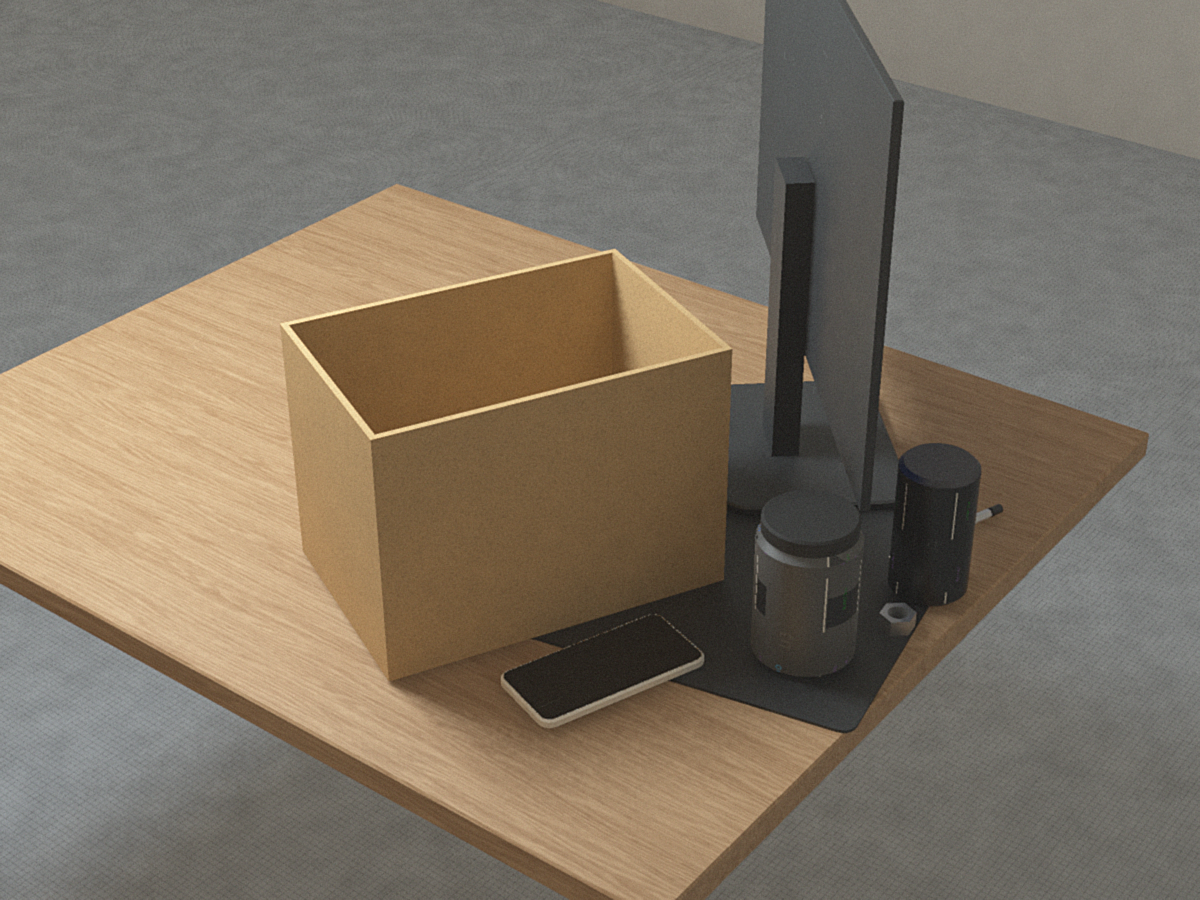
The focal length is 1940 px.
I'd like to know the distance between the monitor @ (821, 264) and the phone @ (601, 670).
a. 0.6 m b. 0.8 m c. 0.4 m d. 0.3 m
Answer: c
I'd like to know the distance between the nut @ (897, 619) and the spot at (1197, 660).
a. 1.3 m b. 0.6 m
Answer: a
I'd like to know the distance between the can @ (933, 524) and the spot at (972, 649).
a. 0.7 m b. 0.4 m c. 1.2 m d. 0.3 m
Answer: c
I'd like to know the distance between the spot at (8, 798) and the spot at (458, 257).
a. 1.7 m b. 0.9 m
Answer: b
I'd like to know the distance between the spot at (791, 272) and the spot at (951, 450).
a. 0.2 m b. 0.1 m
Answer: a
Find the distance between the can @ (933, 524) and the camera.
a. 1.5 m b. 2.9 m
Answer: a
Tell me how far into the scene the phone @ (601, 670) sits, measured from the camera.
a. 1.5 m b. 1.0 m
Answer: a
depth check: the monitor @ (821, 264) vs the spot at (8, 798), which is farther
a. the monitor @ (821, 264) b. the spot at (8, 798)
Answer: b
